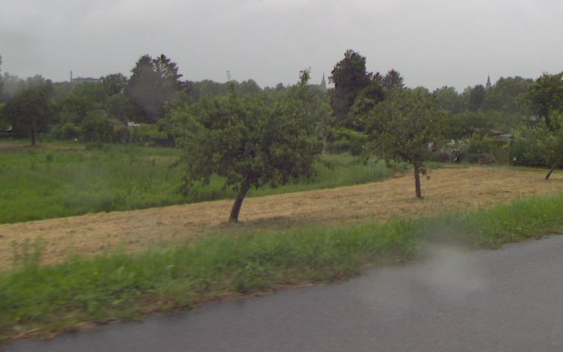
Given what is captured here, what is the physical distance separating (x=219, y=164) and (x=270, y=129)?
68.7 inches

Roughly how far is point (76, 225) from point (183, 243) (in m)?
9.03

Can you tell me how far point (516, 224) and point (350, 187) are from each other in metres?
30.1

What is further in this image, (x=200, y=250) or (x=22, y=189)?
(x=22, y=189)

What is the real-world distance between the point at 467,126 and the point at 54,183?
3713 centimetres

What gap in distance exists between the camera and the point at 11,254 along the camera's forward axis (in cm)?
1755

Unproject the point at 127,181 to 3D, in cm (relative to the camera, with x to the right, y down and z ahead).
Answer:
(-829, 25, 3824)

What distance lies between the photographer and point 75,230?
2374 centimetres

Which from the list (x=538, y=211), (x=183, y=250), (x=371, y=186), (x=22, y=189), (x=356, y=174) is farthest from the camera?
(x=356, y=174)

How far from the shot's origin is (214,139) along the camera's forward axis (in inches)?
817

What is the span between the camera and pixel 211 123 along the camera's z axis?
2243 centimetres

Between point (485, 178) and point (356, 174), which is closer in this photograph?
point (485, 178)

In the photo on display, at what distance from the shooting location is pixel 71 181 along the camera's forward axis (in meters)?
38.9

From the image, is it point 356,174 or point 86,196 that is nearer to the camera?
point 86,196

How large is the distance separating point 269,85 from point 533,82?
35.9 meters

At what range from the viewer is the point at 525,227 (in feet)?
27.4

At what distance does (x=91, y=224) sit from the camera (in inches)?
1014

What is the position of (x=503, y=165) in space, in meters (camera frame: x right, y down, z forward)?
(14.44, -0.70, 47.65)

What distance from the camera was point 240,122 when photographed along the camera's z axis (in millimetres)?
20301

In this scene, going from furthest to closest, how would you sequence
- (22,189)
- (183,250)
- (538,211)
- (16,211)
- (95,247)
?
(22,189), (16,211), (95,247), (183,250), (538,211)

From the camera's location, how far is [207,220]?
25.5m

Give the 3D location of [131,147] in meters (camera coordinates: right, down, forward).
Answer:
(-15.99, -2.99, 75.60)

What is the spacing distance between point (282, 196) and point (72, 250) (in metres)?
17.5
